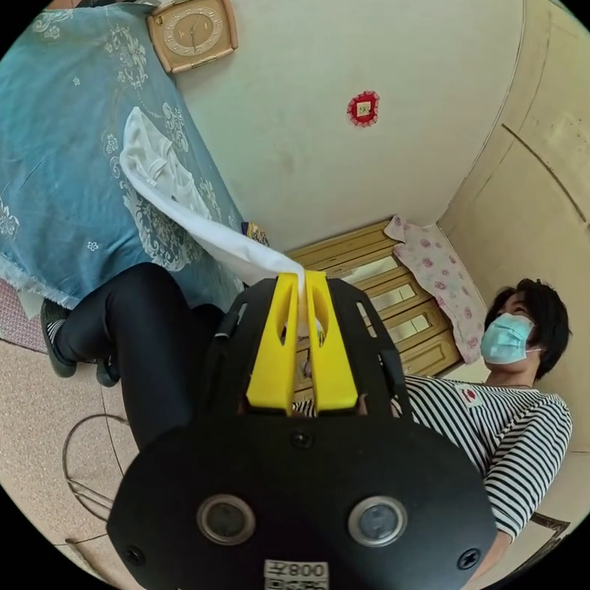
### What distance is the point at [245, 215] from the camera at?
It's roughly 241.9cm from the lens.

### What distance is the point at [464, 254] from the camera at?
It's roughly 305.0cm from the lens.

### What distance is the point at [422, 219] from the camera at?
It's roughly 350.5cm from the lens.

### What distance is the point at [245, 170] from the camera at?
It's roughly 185.4cm from the lens.

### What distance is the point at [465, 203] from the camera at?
It's roughly 272.7cm from the lens.

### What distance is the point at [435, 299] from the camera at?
It's roughly 272.0cm from the lens.

